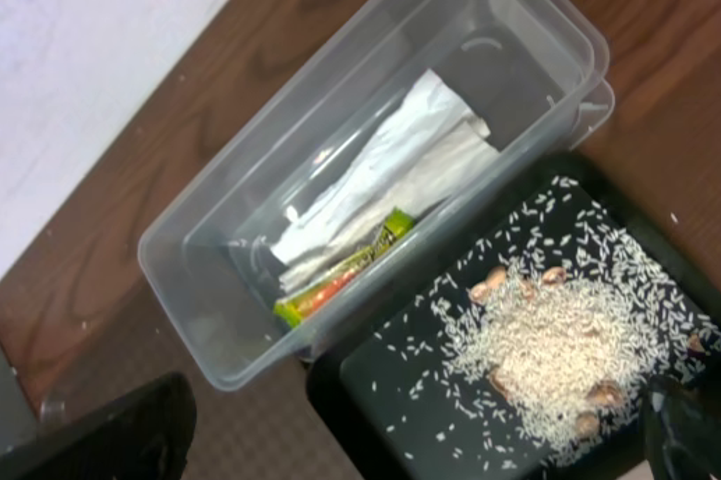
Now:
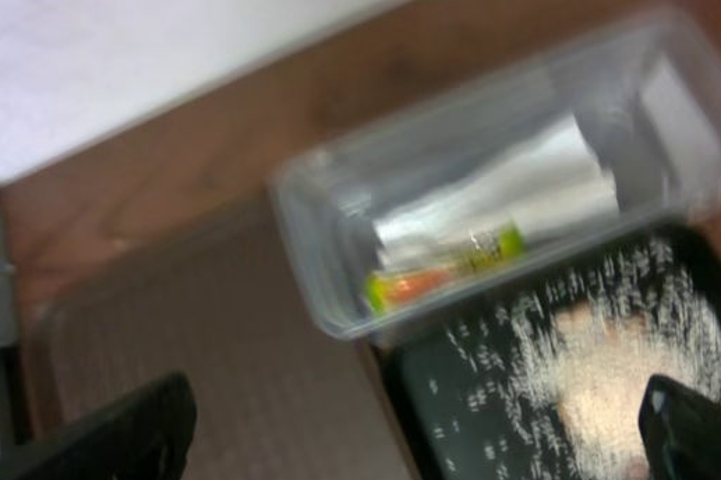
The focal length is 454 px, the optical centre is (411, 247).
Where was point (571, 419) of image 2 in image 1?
[509, 390]
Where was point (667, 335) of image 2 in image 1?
[590, 278]
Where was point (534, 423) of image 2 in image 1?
[476, 401]
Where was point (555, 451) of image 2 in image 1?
[503, 424]
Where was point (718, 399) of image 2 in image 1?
[660, 335]
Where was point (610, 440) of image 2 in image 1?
[553, 402]
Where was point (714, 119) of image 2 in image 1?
[556, 32]
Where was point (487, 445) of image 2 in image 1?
[438, 433]
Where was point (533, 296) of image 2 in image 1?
[445, 274]
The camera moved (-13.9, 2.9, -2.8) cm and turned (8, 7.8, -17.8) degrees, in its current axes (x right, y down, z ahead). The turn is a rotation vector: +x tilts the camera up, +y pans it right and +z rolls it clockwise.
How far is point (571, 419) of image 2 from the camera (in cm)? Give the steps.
Match in image 1: (509, 390)
Lens distortion: small
Corrected for the turn = (509, 390) rotated by (-8, -7.8, 17.8) degrees = (390, 475)
Parallax in x = 390 − 571 = -181 px
Pixels from centre = 390 − 411 = -21 px
Depth = (focal length × move right − pixels from centre × move ahead) ÷ parallax = (454 × (-13.9) − (-21) × (-2.8)) ÷ (-181) = (-6310.6 − 58.8) ÷ (-181) = -6369.4 ÷ (-181) = 35.2 cm
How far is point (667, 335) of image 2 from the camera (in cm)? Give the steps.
Match in image 1: (590, 278)
Lens distortion: small
Corrected for the turn = (590, 278) rotated by (-8, -7.8, 17.8) degrees = (499, 383)
Parallax in x = 499 − 667 = -168 px
Pixels from centre = 499 − 411 = 88 px
Depth = (focal length × move right − pixels from centre × move ahead) ÷ parallax = (454 × (-13.9) − 88 × (-2.8)) ÷ (-168) = (-6310.6 − (-246.4)) ÷ (-168) = -6064.2 ÷ (-168) = 36.1 cm
